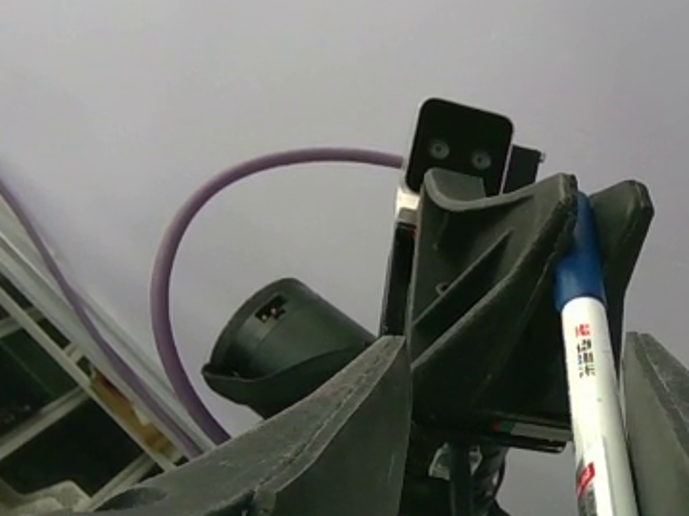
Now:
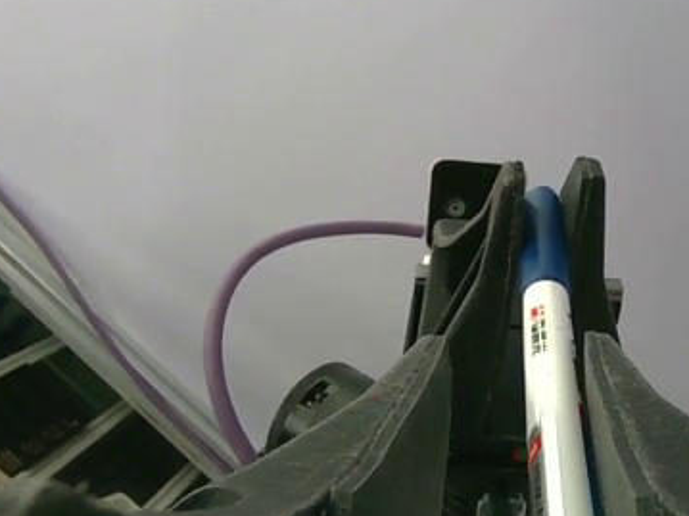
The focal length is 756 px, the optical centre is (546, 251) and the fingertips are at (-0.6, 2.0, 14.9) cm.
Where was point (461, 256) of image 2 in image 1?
[463, 221]
